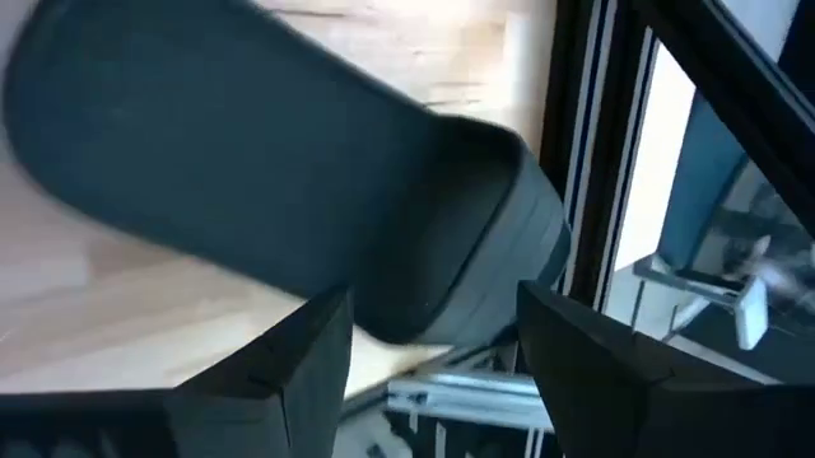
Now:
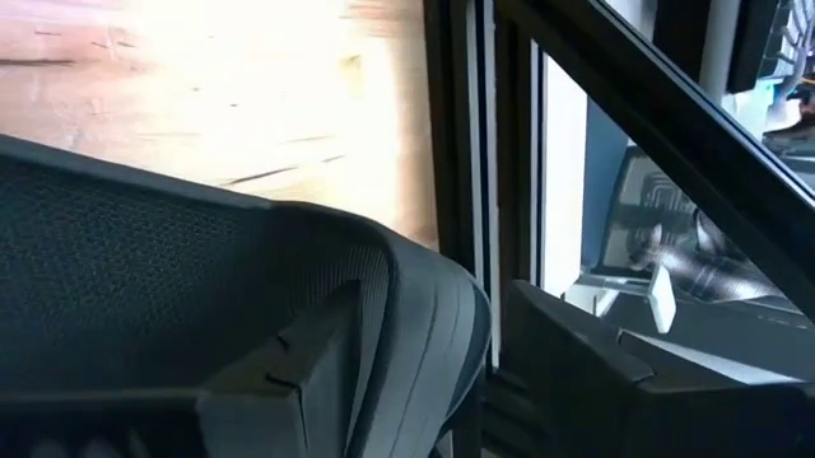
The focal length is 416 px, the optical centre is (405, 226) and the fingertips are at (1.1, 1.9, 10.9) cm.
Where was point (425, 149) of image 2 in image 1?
[540, 104]
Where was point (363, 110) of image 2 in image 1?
[499, 66]
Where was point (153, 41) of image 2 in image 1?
[384, 6]
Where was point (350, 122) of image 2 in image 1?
[489, 75]
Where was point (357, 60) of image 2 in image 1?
[503, 27]
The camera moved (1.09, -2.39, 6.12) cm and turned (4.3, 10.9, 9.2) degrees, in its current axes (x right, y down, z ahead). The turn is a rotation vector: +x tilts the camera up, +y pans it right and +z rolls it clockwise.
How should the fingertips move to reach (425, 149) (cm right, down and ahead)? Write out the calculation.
Match in image 1: (540, 104)
Lens distortion: small
Without the rotation = (540, 104) rotated by (-4.3, -10.9, -9.2) degrees = (438, 128)
Parallax in y = 128 − 149 = -21 px
Pixels from centre = 128 − 226 = -98 px
Depth = (focal length × move down − pixels from centre × move ahead) ÷ parallax = (416 × (-2.39) − (-98) × 6.12) ÷ (-21) = (-994.24 − (-599.76)) ÷ (-21) = -394.48 ÷ (-21) = 18.8 cm
Right of the camera = (x − centre x) × depth ÷ focal length = (425 − 405) × 18.8 ÷ 416 = 0.9 cm
Down from the camera = (y − centre y) × depth ÷ focal length = (149 − 226) × 18.8 ÷ 416 = -3.5 cm
From the fingertips = (right, down, depth) − fingertips = (0.9, -3.5, 18.8) − (1.1, 1.9, 10.9) = (-0.2, -5.4, 7.9) cm
Between the fingers? no
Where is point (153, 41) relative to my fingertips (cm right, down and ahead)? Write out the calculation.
Match in image 1: (384, 6)
Lens distortion: small
Without the rotation = (384, 6) rotated by (-4.3, -10.9, -9.2) degrees = (272, 50)
Parallax in x = 272 − 153 = 119 px
Pixels from centre = 272 − 405 = -133 px
Depth = (focal length × move right − pixels from centre × move ahead) ÷ parallax = (416 × 1.09 − (-133) × 6.12) ÷ 119 = (453.44 − (-813.96)) ÷ 119 = 1267.4 ÷ 119 = 10.7 cm
Right of the camera = (x − centre x) × depth ÷ focal length = (153 − 405) × 10.7 ÷ 416 = -6.5 cm
Down from the camera = (y − centre y) × depth ÷ focal length = (41 − 226) × 10.7 ÷ 416 = -4.8 cm
From the fingertips = (right, down, depth) − fingertips = (-6.5, -4.8, 10.7) − (1.1, 1.9, 10.9) = (-7.6, -6.7, -0.2) cm
Between the fingers? no
